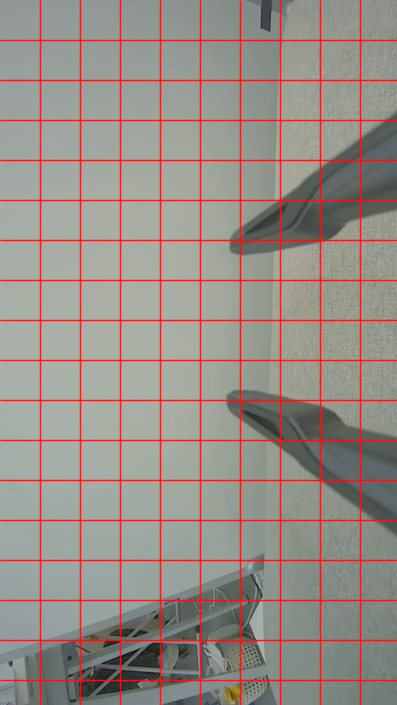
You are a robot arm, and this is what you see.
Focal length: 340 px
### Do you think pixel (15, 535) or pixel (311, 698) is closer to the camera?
pixel (311, 698)

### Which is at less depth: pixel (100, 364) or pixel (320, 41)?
pixel (320, 41)

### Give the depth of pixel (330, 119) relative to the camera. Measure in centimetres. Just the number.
31.8

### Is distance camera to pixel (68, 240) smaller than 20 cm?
nope

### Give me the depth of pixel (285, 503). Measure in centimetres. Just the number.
44.2

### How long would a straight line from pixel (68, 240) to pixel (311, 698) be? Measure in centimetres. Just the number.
67.2

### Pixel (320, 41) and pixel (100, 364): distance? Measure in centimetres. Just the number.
48.8

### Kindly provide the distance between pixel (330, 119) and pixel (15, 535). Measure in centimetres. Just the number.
72.4

